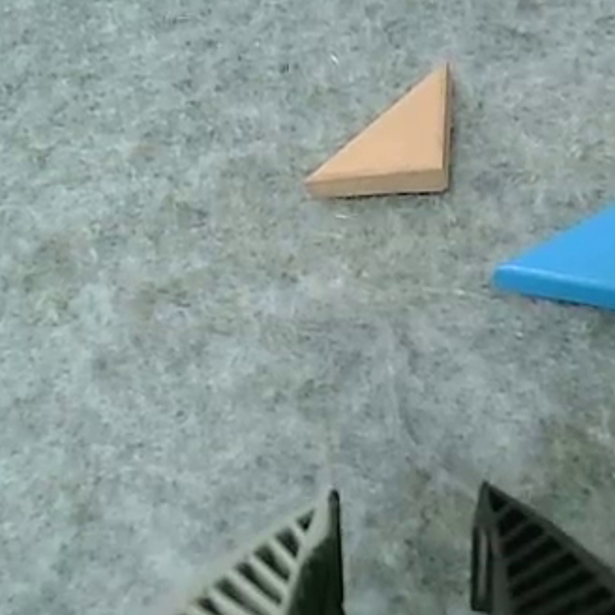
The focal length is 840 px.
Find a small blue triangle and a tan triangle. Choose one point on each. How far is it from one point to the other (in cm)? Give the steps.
Small blue triangle: pixel (602, 263), depth ≈ 18.6 cm
Tan triangle: pixel (402, 150), depth ≈ 20.3 cm
Offset in the image plane ≈ 5.3 cm
Depth offset = 20.3 − 18.6 = 1.7 cm
Distance = √(offset in the image plane² + depth offset²) = √(5.3² + 1.7²) = 5.6 cm
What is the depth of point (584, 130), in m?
0.215
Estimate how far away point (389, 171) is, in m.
0.202
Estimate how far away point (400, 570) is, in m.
0.169
